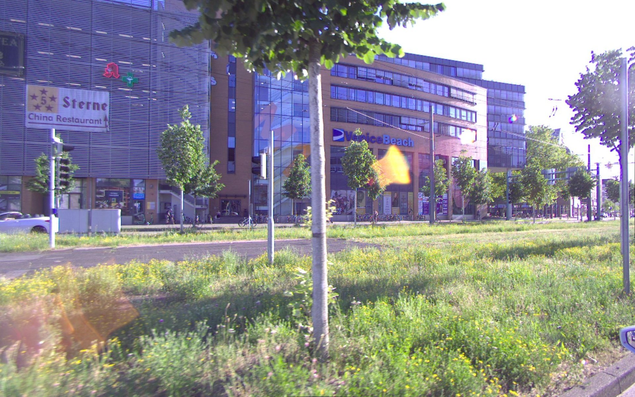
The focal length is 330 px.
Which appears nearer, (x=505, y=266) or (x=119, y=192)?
(x=505, y=266)

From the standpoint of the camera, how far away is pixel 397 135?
50.4m

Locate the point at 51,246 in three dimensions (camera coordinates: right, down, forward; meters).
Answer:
(-10.15, 1.66, 12.32)

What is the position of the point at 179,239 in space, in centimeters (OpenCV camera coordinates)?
(-647, 170, 1500)

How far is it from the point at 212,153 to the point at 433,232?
100 feet

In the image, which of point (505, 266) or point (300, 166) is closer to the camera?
point (505, 266)

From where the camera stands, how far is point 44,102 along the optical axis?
3149 centimetres

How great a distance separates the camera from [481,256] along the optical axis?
9.11m

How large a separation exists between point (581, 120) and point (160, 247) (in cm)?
1484

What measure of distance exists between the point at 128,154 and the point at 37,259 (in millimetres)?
27328

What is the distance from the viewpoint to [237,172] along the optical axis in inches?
1674

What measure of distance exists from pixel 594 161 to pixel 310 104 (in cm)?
5441

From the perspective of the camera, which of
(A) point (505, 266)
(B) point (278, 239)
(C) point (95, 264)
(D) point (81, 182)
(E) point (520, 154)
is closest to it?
(A) point (505, 266)

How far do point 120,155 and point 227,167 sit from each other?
39.9 feet

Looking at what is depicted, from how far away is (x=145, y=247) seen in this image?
12.7 metres

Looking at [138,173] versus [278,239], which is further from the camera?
[138,173]

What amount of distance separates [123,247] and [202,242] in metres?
2.97

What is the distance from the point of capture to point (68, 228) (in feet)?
49.4

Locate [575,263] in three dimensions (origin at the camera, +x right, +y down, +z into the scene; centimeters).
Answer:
(605, 143, 770)

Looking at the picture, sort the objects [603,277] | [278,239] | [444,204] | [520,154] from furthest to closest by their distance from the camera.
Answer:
[520,154] → [444,204] → [278,239] → [603,277]

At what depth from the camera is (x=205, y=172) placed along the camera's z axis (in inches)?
1176

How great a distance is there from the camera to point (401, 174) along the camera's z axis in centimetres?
5092

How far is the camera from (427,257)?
8949 millimetres
